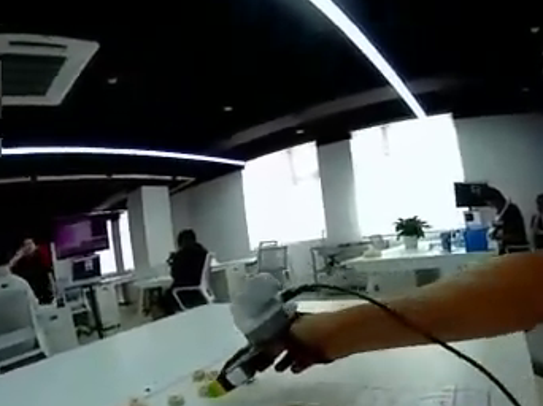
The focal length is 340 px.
Operator: The spot at pixel (x=365, y=394) nearer to the lens than the spot at pixel (x=170, y=308)?
Robot: yes
Operator: Please report the distance between the lens and the spot at pixel (x=470, y=295). In cm, please. Roughly is fine. Reply in plain English.
Robot: Roughly 31 cm from the viewpoint.
Operator: Quick sanity check: the spot at pixel (x=502, y=225) more than 200 cm out from the camera?
Robot: yes
Operator: Roughly how far is the spot at pixel (x=502, y=225) from the spot at pixel (x=323, y=119) in the actual scene? In cm, please. Roughly is fine. Reply in plain English.
Robot: That's roughly 306 cm.
Operator: Find the distance between the spot at pixel (x=513, y=230) and the camera. In cm, please. Roughly is fine. Reply in plain English.
Robot: Maybe 294 cm.
Operator: Work out how far the spot at pixel (x=273, y=227) is from the camera's viewpoint. In cm, please. Roughly is fine. Reply in plain English.
Robot: Close to 608 cm.
Operator: The spot at pixel (x=323, y=119) — depth? In cm, please. Roughly is fine. Reply in plain English.
Robot: Close to 510 cm.
